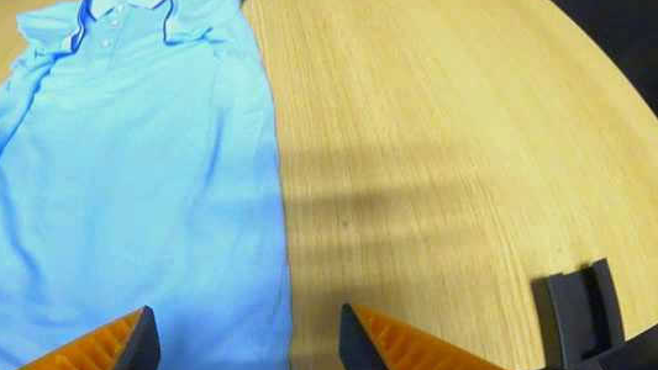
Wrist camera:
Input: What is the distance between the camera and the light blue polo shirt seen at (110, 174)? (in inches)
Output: 10.1
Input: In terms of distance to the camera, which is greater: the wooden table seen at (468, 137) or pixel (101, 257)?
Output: wooden table seen at (468, 137)
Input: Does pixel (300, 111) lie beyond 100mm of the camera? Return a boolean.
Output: true
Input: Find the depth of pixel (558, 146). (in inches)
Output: 10.8
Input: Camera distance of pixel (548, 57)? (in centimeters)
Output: 33.2
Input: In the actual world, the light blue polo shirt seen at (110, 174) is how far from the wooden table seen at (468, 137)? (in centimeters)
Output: 26.6
